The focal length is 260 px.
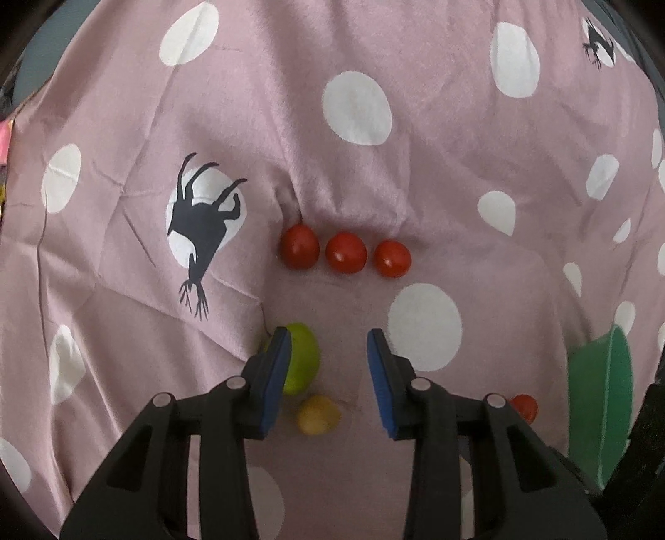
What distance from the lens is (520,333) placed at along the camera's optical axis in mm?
193

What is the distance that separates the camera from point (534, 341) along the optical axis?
7.32 inches

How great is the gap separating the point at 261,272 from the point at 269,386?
2.89 inches

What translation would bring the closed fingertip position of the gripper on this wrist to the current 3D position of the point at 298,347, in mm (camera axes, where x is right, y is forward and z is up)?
(-18, -1, -5)

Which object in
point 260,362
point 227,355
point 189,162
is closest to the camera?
point 260,362

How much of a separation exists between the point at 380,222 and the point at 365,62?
140mm

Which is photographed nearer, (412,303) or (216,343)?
(216,343)

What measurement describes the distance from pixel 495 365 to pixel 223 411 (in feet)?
0.70

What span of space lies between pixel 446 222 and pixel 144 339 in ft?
0.78

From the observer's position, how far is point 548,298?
0.19 metres

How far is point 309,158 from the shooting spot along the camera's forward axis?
0.15m

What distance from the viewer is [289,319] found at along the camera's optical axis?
0.16m

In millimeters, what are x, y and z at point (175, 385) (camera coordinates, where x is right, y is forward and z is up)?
(-97, 124, -70)

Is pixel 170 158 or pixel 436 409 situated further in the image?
pixel 170 158

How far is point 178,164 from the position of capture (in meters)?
0.15

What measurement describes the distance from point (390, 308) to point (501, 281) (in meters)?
0.13

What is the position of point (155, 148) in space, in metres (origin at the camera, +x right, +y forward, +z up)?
(-0.143, 0.151, 0.099)

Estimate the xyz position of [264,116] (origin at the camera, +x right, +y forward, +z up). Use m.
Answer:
(-0.047, 0.146, 0.106)

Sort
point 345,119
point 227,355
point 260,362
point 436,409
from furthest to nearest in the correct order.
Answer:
point 345,119
point 227,355
point 260,362
point 436,409

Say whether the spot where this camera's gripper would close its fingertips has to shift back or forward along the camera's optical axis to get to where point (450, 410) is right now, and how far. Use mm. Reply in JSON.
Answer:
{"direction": "back", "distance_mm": 68}

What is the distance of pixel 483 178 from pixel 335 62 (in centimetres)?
18.8

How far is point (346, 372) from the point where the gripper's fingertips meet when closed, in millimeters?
40

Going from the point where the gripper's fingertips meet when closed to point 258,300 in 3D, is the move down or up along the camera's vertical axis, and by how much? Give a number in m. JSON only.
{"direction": "up", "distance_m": 0.019}

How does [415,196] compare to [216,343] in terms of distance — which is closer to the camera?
[216,343]

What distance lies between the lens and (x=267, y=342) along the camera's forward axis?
132mm

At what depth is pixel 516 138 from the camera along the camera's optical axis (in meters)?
0.17

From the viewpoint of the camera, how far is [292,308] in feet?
0.54
